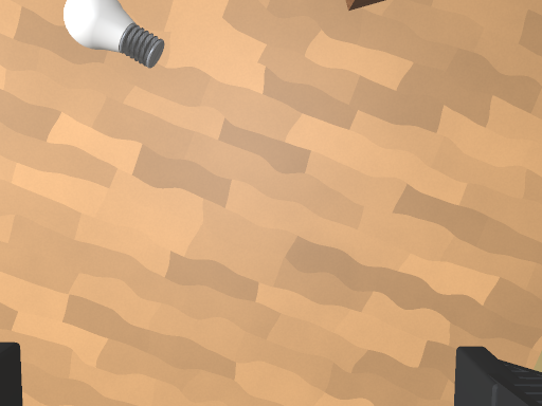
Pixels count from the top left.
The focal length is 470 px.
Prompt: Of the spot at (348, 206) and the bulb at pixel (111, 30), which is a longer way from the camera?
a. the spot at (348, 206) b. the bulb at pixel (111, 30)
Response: a

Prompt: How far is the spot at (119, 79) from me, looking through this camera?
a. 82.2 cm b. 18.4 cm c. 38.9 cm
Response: b

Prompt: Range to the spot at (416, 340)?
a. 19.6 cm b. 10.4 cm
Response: a

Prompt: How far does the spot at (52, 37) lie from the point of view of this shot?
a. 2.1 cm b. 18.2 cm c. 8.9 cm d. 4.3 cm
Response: b

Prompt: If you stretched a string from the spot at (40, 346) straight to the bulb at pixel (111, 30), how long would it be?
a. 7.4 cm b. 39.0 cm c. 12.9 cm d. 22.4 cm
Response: c

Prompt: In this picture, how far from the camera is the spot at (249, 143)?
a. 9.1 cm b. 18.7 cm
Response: b

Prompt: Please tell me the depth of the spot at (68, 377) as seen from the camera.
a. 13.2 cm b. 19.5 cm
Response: b

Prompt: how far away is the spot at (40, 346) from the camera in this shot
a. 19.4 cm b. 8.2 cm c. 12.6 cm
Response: a

